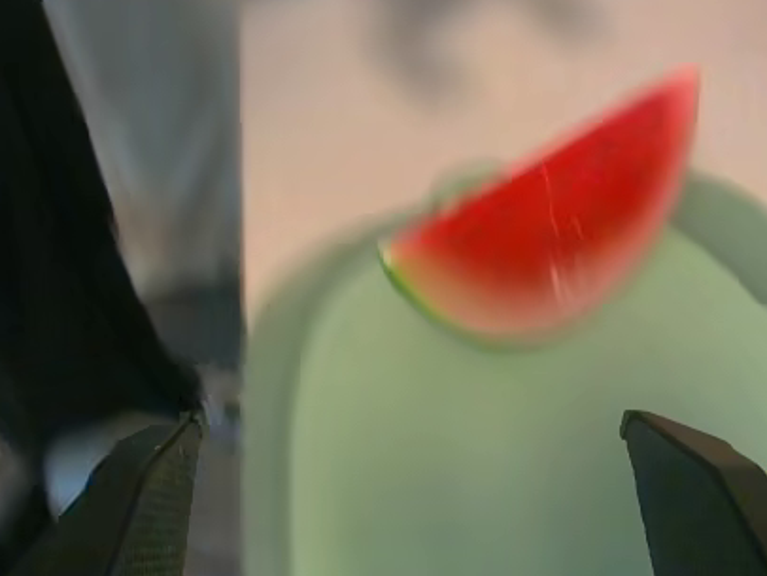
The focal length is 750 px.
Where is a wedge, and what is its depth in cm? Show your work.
Location: (558, 212)
Endpoints: (430, 308), (689, 156)
Apparent size = sqrt((689 - 430)**2 + (308 - 156)**2) = 300 px
Physical size ~ 10.8 cm
Distance from the camera = focal length * physical size / apparent size = 750 * 10.8 / 300 = 27.0 cm
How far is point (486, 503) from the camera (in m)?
0.244
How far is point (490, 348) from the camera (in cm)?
27.8
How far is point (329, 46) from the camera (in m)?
0.423
